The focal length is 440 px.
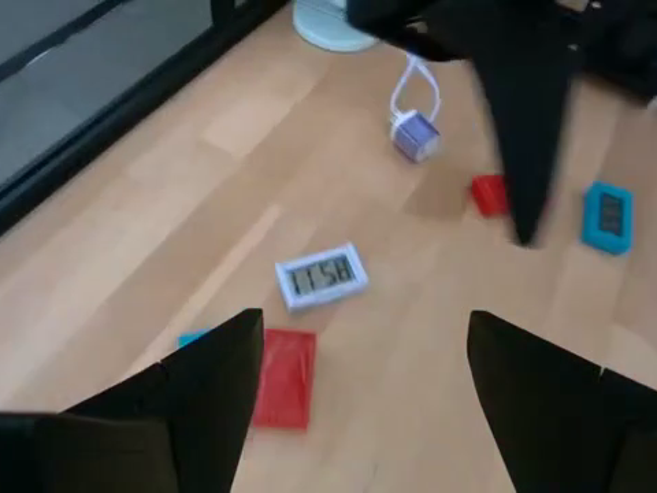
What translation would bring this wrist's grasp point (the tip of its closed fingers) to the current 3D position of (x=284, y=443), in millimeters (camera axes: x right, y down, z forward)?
(-37, 104, 168)

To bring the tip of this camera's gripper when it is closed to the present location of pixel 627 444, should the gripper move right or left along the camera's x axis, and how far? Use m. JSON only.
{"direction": "right", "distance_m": 0.030}

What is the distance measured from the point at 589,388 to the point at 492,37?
0.11 meters

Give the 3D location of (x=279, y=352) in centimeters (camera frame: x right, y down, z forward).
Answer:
(-3.2, 7.0, 29.0)

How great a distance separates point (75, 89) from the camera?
156.9cm

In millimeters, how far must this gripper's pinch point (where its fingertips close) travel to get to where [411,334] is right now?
226

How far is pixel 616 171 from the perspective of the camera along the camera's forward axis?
43.8 centimetres

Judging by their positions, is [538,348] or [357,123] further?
[357,123]

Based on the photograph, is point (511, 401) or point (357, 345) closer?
point (511, 401)

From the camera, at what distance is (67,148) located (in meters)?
0.36

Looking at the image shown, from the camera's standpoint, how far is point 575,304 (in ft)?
1.16

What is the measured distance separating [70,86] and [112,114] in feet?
4.86

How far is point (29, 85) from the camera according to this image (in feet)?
5.10

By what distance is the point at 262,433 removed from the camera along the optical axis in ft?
0.91

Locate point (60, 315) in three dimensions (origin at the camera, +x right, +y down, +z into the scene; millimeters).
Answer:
(-185, 48, 300)

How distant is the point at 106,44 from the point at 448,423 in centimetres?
193.0

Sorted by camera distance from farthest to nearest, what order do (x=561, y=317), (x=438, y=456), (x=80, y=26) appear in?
(x=80, y=26) > (x=561, y=317) > (x=438, y=456)

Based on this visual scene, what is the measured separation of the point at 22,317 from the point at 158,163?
0.514 ft

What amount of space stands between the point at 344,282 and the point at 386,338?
51mm

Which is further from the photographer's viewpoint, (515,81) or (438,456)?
(438,456)

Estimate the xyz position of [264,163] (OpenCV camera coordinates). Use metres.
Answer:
(-0.056, -0.073, 0.390)

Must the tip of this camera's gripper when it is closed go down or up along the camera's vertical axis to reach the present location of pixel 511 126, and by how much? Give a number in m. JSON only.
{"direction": "up", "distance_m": 0.058}

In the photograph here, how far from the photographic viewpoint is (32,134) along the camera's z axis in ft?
4.73

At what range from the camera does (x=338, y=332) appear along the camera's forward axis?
319 mm

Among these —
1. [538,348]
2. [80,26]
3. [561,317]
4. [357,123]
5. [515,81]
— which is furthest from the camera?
[80,26]

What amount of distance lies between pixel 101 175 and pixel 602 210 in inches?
16.96

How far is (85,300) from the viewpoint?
1.009 ft
